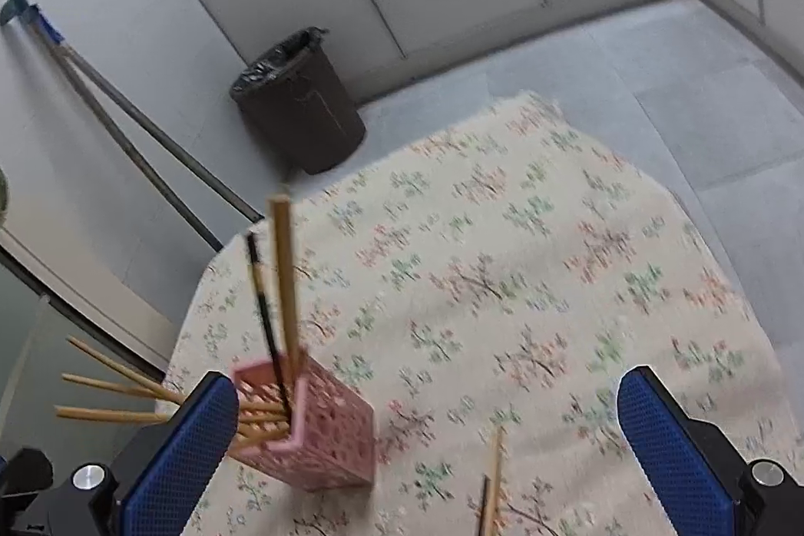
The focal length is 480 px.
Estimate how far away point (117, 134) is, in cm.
63.6
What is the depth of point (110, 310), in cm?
51.4
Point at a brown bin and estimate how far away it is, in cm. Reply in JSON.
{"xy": [289, 92], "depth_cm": 101.7}
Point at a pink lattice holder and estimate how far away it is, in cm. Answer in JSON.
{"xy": [328, 449], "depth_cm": 29.8}
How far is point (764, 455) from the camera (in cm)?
22.2
